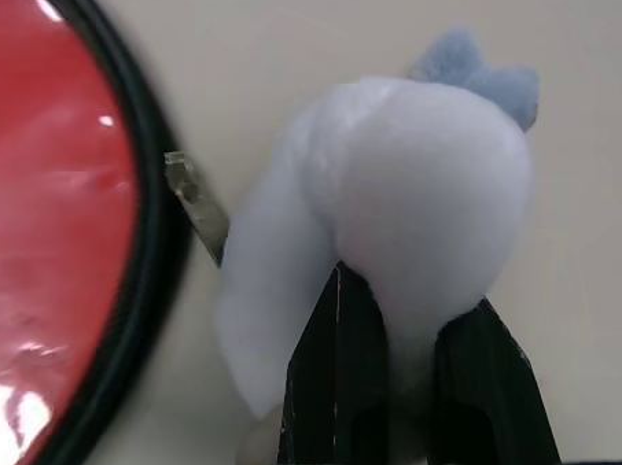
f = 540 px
Guess how far the spot at (607, 3) is from the lens. Answer in inches.
roughly 6.9 inches
Guess how far the white fuzzy blob at (427, 170) is from the lens. Answer in inches.
roughly 4.2 inches
Guess how far the spot at (566, 382) is from the lens. Answer in inches.
roughly 5.7 inches
Guess how far the spot at (213, 239) is from the lens. Answer in inches.
roughly 5.1 inches
